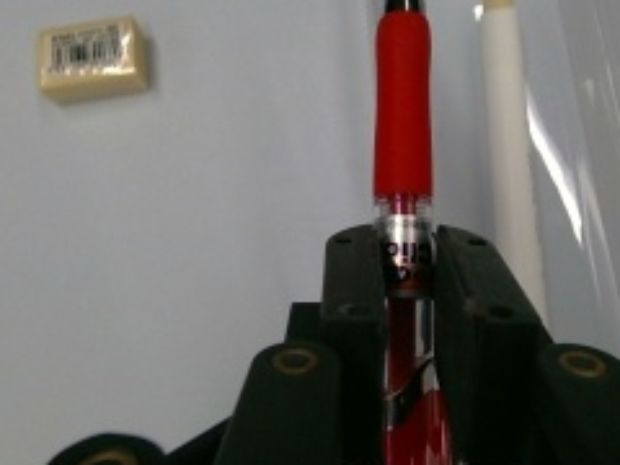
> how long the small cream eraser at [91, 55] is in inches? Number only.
1.4
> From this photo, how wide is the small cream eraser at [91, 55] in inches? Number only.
0.9
